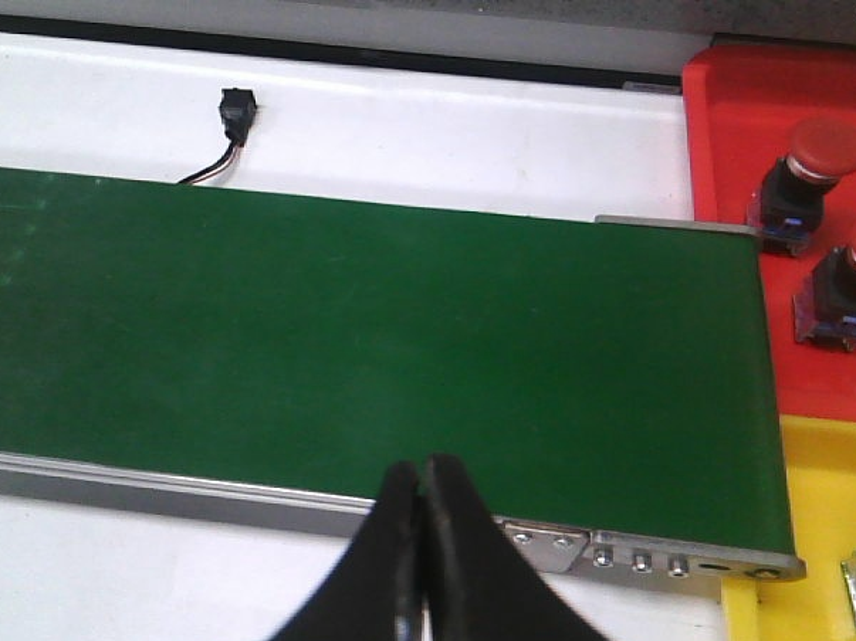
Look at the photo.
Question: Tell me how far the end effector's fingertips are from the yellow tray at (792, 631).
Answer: I estimate 26.8 cm.

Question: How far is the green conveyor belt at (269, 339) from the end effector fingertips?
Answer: Approximately 20.5 cm.

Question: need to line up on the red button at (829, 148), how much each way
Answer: Approximately 20.0 cm right and 3.2 cm up.

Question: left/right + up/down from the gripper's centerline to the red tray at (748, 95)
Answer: Roughly 21.3 cm right and 5.1 cm up.

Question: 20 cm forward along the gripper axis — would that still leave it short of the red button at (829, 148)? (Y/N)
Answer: Y.

